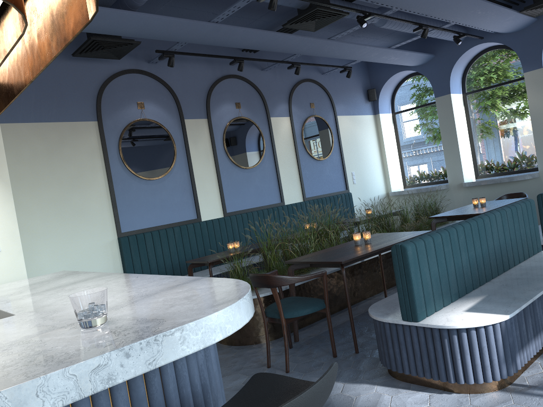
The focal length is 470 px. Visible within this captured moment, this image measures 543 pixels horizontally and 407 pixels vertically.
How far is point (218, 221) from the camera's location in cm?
710

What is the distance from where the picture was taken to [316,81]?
8.92 metres

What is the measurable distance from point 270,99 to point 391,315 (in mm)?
5631

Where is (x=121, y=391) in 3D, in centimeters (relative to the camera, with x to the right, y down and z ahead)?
(-43, 54, 134)

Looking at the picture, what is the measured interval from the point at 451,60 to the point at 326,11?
3987 mm

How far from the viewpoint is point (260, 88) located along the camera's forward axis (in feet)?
26.3

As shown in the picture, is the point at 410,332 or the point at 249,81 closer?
the point at 410,332

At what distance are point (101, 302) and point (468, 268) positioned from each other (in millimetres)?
2813

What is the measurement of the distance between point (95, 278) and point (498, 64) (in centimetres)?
845

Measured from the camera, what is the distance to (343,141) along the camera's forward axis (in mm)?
9328

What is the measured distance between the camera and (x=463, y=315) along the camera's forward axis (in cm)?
294

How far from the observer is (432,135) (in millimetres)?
9743

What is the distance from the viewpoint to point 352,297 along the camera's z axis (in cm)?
527

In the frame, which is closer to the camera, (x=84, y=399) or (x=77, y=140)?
(x=84, y=399)

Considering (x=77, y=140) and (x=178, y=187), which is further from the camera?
(x=178, y=187)

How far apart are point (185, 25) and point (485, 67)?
6.07m

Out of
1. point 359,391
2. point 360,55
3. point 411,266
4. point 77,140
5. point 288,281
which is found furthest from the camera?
point 360,55

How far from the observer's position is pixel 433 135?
31.9 ft

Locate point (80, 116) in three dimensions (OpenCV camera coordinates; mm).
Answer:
(-2412, -1101, 5934)

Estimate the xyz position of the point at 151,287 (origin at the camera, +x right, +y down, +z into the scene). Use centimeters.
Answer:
(-49, 35, 195)

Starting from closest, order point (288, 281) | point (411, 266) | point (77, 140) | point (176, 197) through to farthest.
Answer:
point (411, 266) < point (288, 281) < point (77, 140) < point (176, 197)

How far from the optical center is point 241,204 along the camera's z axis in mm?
7501

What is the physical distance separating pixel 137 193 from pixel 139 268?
39.7 inches
